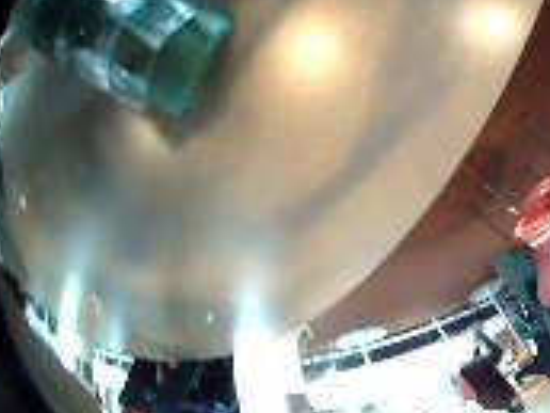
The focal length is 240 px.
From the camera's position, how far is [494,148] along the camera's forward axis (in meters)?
0.811

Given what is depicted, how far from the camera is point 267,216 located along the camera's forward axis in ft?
0.427

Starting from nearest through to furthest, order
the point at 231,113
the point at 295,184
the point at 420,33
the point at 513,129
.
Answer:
the point at 420,33, the point at 231,113, the point at 295,184, the point at 513,129

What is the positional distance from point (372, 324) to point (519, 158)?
215.7 centimetres

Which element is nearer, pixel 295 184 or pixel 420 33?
pixel 420 33

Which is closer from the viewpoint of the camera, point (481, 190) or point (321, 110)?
point (321, 110)

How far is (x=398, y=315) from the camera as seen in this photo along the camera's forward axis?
7.257 ft

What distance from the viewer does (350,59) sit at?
74mm

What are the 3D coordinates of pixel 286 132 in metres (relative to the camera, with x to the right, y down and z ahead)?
(0.003, -0.029, 0.098)

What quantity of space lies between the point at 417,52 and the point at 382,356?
11.692ft

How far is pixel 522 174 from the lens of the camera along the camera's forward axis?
0.889 m

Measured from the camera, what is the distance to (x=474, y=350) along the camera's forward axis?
6.724 feet

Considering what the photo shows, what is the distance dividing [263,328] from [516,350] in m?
3.252

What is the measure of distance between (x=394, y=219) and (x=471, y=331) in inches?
136.83

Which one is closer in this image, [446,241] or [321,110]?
[321,110]

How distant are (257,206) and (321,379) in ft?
11.833

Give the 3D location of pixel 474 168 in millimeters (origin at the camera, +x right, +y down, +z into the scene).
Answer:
(977, -177, 906)

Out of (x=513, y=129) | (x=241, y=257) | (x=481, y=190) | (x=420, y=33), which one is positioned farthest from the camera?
(x=481, y=190)

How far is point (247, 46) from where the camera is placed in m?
0.077

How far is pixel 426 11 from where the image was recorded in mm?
56

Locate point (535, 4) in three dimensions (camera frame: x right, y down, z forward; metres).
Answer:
(0.095, -0.088, 0.035)

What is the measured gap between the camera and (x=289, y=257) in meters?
0.155

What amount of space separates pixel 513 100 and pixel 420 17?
46.77 inches
